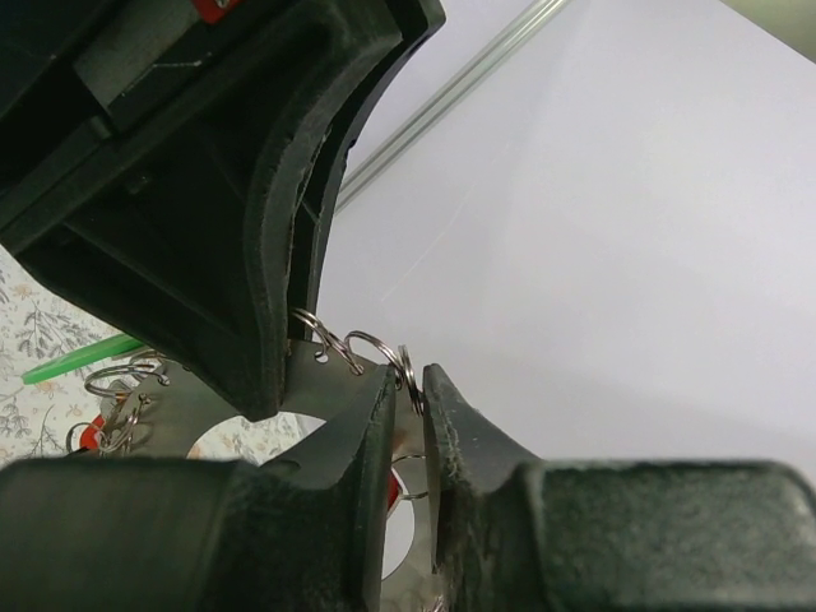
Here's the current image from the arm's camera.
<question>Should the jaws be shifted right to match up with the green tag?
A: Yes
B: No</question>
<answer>B</answer>
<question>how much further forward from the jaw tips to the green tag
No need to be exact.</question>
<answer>10 mm</answer>
